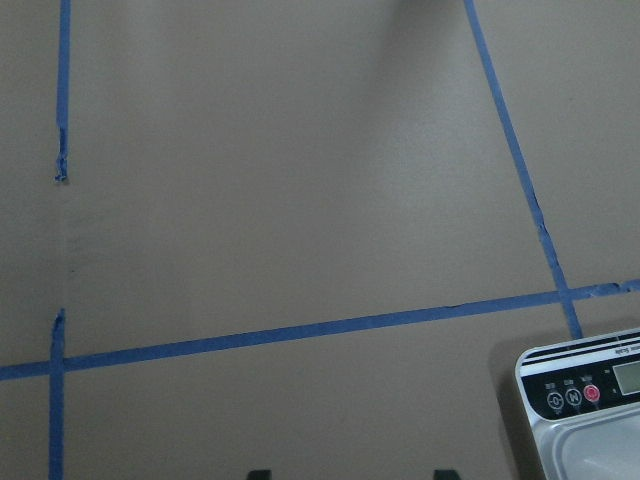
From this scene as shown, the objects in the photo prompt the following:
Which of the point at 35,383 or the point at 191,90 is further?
the point at 191,90

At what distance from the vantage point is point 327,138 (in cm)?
41.7

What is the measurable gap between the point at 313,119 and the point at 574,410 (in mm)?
313

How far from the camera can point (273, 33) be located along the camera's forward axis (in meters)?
0.448

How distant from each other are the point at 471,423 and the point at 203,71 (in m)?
0.377

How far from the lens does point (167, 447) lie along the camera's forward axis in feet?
1.085

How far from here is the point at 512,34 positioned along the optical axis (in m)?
0.465

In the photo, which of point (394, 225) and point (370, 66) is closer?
point (394, 225)

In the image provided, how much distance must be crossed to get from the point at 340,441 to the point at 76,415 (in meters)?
0.191

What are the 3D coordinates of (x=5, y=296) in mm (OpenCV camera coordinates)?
(-241, 41, 355)

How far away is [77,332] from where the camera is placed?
35.0cm

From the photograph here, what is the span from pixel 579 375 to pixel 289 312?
22.1cm

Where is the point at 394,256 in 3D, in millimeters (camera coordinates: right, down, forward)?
(62, 11, 387)

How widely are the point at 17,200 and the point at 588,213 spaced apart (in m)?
0.484

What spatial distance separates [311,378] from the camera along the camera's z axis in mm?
352

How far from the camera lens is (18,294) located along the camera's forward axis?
1.167 feet

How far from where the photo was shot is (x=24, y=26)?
1.411 feet

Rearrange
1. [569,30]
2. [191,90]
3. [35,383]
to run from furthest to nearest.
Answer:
[569,30], [191,90], [35,383]

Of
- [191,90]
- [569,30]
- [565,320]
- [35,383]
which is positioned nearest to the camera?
[35,383]

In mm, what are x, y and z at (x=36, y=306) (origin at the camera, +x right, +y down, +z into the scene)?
(-217, 49, 354)

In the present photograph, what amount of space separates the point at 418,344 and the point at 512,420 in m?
0.088

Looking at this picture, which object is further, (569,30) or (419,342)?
(569,30)

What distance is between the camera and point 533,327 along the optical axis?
375mm
